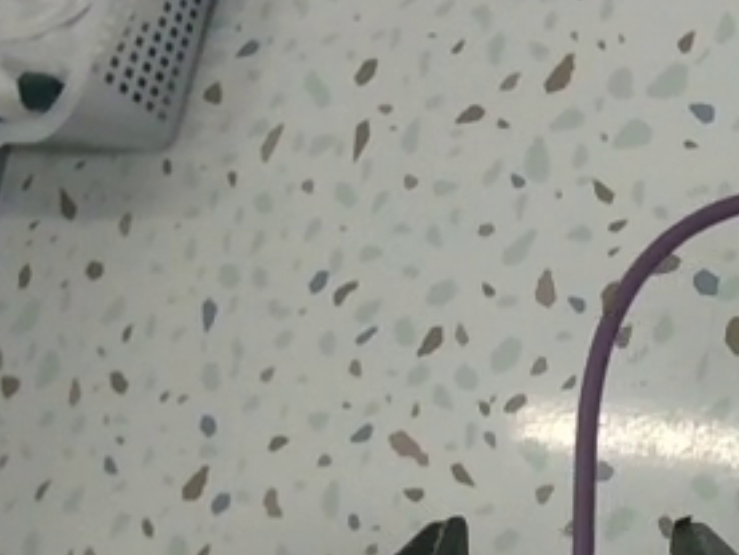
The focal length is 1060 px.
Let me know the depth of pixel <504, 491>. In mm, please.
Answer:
Around 531 millimeters.
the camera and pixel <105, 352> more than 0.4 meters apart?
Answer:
Yes.
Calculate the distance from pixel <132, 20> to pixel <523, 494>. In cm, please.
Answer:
Around 39.3 centimeters.
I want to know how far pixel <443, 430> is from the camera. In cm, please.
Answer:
Around 56.6 centimeters.
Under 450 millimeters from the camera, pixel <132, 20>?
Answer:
No.
